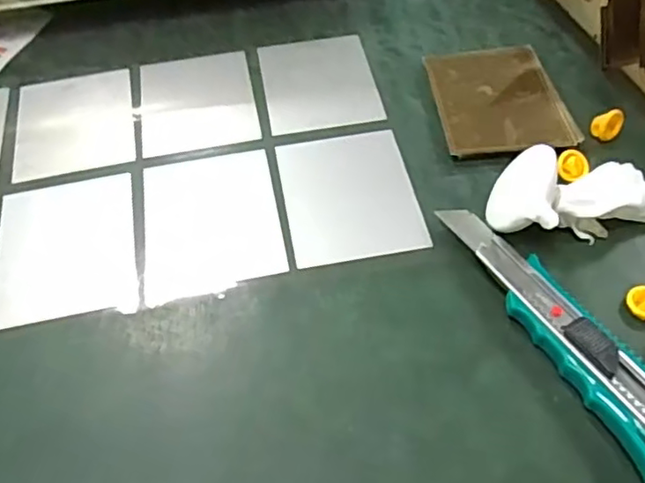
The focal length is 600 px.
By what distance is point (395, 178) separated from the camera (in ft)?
1.254

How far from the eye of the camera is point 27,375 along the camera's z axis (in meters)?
0.304

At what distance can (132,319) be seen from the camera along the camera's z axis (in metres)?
0.313

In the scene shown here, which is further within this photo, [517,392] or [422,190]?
[422,190]

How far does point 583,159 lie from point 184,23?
321 mm

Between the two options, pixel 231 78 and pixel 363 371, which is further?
pixel 231 78

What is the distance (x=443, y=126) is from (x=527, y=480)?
0.221 meters

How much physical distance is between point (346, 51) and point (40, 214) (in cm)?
24.7

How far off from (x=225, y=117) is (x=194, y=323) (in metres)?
0.169

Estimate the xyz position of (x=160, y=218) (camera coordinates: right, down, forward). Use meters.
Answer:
(-0.098, -0.014, 0.368)

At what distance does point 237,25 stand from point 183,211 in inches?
7.77

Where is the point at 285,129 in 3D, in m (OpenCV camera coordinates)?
(-0.025, -0.076, 0.407)

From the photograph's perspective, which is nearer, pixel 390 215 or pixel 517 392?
pixel 517 392

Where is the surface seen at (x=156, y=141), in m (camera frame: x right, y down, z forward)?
(-0.112, -0.068, 0.409)

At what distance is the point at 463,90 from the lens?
414 mm

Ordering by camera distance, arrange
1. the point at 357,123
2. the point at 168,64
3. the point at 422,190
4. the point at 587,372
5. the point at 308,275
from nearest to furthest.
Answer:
the point at 587,372, the point at 308,275, the point at 422,190, the point at 357,123, the point at 168,64

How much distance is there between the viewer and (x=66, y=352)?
0.309m

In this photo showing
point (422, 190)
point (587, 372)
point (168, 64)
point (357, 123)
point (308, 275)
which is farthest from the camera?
point (168, 64)

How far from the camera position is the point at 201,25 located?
48.9cm

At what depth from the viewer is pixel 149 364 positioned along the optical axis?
303 mm

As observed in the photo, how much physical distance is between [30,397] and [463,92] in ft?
1.053

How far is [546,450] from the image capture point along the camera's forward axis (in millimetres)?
280

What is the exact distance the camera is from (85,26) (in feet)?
1.583
